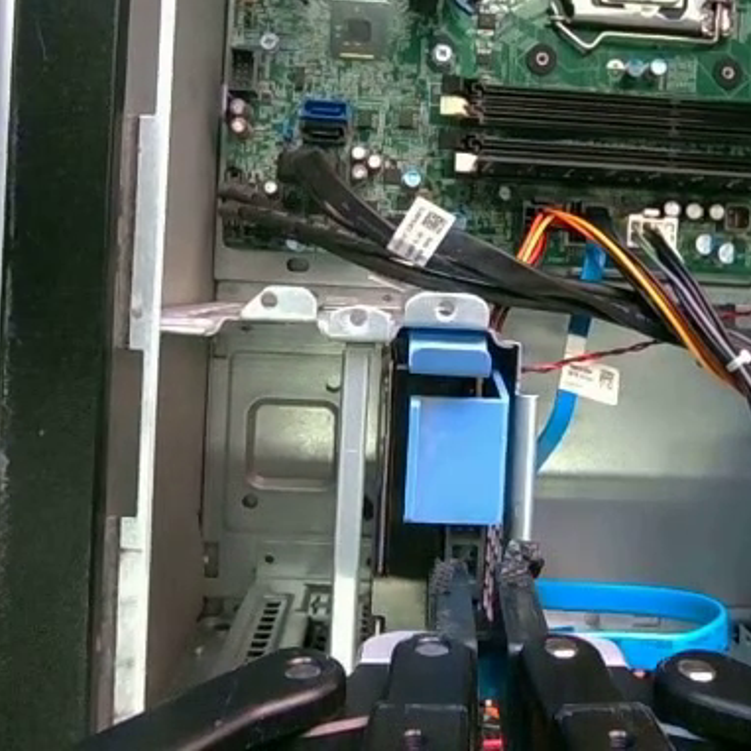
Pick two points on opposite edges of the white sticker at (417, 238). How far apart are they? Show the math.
Real size: about 2.0 cm
Edges: (404, 261), (438, 205)
Size in the image = sqrt((438 - 404)^2 + (261 - 205)^2) = 66 px
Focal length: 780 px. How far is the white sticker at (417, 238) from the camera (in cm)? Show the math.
Distance from the camera = focal length * real size / size in the image = 780 * 2.0 / 66 = 23.6 cm
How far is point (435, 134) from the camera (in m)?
0.30
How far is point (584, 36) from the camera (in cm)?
30.4
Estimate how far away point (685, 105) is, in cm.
30.1
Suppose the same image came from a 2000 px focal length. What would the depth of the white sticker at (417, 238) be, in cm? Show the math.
Distance from the camera = focal length * real size / size in the image = 2000 * 2.0 / 66 = 60.6 cm
